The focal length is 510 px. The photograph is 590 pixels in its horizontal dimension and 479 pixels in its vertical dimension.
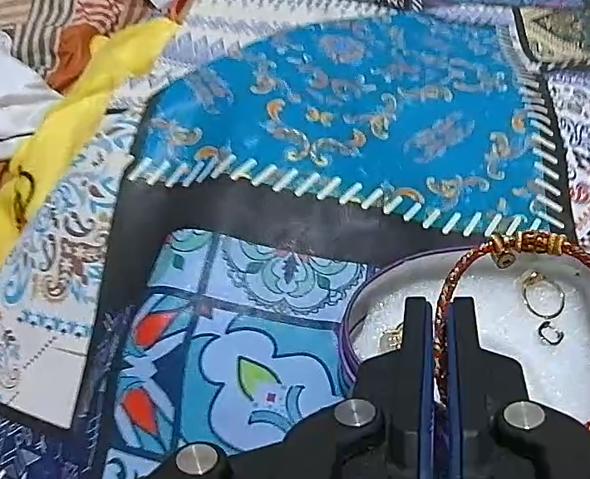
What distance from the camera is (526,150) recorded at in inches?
9.86

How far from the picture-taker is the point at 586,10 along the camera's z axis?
391 millimetres

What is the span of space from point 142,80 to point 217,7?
0.142m

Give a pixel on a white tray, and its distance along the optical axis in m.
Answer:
(574,357), 0.160 m

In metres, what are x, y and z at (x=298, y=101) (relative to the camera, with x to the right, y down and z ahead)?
(0.000, -0.071, 0.260)

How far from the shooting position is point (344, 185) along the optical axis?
234 mm

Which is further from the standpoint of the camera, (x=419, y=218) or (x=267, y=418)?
(x=419, y=218)

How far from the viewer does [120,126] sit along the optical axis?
25.8 centimetres

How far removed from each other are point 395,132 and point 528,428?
215 millimetres

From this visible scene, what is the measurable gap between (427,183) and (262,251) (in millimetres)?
92

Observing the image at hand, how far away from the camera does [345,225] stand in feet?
0.734

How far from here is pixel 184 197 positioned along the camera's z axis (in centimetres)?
23.4

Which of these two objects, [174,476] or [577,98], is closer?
[174,476]

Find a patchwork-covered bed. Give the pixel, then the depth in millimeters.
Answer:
(358, 116), 270 millimeters

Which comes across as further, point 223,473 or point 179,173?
point 179,173

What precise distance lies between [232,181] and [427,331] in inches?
5.83

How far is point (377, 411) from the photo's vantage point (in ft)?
0.274

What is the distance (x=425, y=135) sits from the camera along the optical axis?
10.40 inches

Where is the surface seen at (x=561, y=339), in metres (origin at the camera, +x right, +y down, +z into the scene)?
(0.094, 0.039, 0.166)
